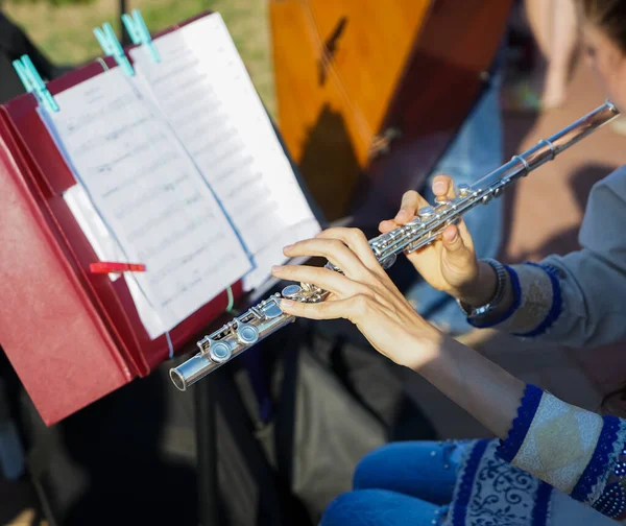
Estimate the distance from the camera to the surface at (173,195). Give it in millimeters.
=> 1040 mm
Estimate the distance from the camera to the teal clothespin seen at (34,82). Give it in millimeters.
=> 972 mm
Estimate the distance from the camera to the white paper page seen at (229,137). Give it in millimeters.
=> 1109 mm
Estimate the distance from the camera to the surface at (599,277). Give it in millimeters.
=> 1130 mm
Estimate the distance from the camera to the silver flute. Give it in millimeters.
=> 1017 mm
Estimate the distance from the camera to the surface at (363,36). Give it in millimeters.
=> 1556 mm
